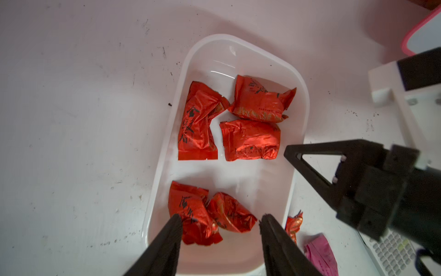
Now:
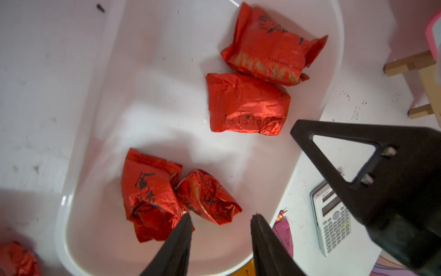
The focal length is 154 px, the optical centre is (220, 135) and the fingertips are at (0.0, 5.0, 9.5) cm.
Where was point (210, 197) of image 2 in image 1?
[232, 212]
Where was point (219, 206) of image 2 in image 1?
[240, 219]
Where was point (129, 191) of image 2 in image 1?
[175, 210]
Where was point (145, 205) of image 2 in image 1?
[187, 221]
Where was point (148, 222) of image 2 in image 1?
[190, 232]
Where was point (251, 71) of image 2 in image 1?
[249, 117]
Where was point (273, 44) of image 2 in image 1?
[260, 100]
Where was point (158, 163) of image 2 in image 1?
[192, 190]
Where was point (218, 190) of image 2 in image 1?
[237, 206]
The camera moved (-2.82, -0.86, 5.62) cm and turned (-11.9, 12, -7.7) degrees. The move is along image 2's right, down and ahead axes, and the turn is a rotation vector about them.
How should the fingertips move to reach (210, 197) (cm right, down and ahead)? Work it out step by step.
Same point in image 1: (232, 212)
Lens distortion: small, but non-square pixels can throw off triangulation
Estimated depth ≈ 15.2 cm
Right of the camera ≈ -1.0 cm
Down from the camera ≈ 5.7 cm
From the fingertips = (right, down, depth) − fingertips = (-1.0, 5.7, 15.2) − (0.0, 5.0, 9.5) = (-1.0, 0.7, 5.7) cm
Between the fingers? no
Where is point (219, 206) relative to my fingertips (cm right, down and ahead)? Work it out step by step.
Same point in image 1: (240, 219)
Lens distortion: small, but non-square pixels can throw off triangulation
Estimated depth ≈ 15.5 cm
Right of the camera ≈ -0.1 cm
Down from the camera ≈ 6.6 cm
From the fingertips = (right, down, depth) − fingertips = (-0.1, 6.6, 15.5) − (0.0, 5.0, 9.5) = (-0.1, 1.6, 6.0) cm
Between the fingers? no
